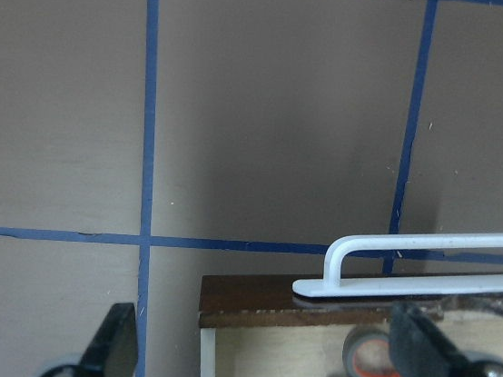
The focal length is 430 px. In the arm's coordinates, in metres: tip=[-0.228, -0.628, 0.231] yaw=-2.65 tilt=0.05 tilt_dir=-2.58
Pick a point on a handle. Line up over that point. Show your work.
Handle: pixel (416, 242)
Going straight down, the gripper lands at: (237, 192)
Gap right in the picture ≈ 0.108 m
Gap up in the picture ≈ -0.009 m
Picture right, in the arm's axes = (cos(yaw), sin(yaw)) = (cos(-2.65), sin(-2.65)) = (-0.882, -0.472)
Picture up, in the arm's axes = (-sin(yaw), cos(yaw)) = (0.472, -0.882)
Move = gap right × picture right + gap up × picture up = 0.108 × (-0.882, -0.472) + (-0.009) × (0.472, -0.882) = (-0.100, -0.043) m
Target = tip + move = (-0.228, -0.628) + (-0.100, -0.043) = (-0.328, -0.671) m
Distance to move = √((-0.100)² + (-0.043)²) = 0.109 m
Lined up already (within 0.02 m)? 0.109 ≥ 0.02, so no
